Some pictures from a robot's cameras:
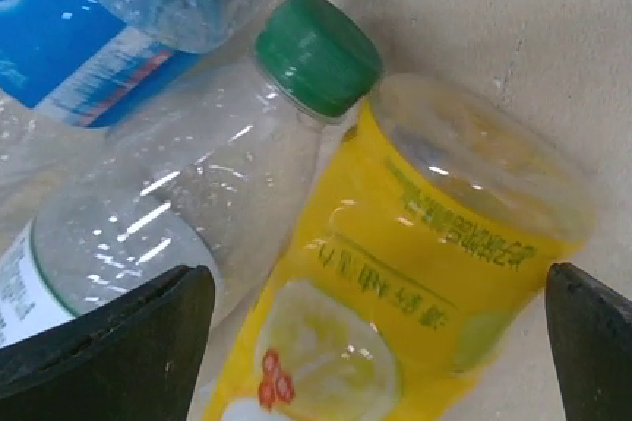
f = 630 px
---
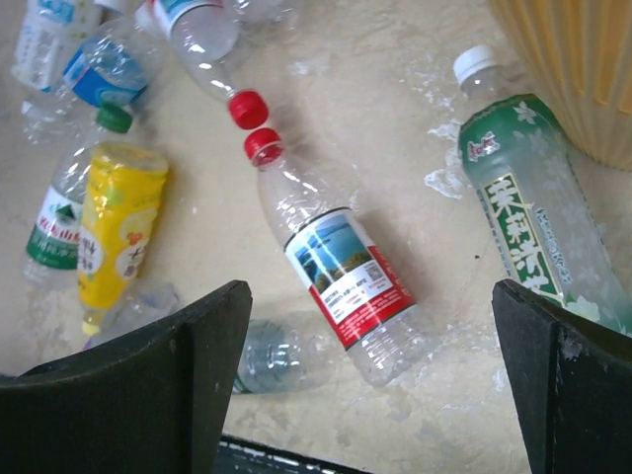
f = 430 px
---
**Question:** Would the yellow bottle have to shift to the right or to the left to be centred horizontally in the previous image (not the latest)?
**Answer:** left

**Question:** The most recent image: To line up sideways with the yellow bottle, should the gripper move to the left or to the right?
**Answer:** left

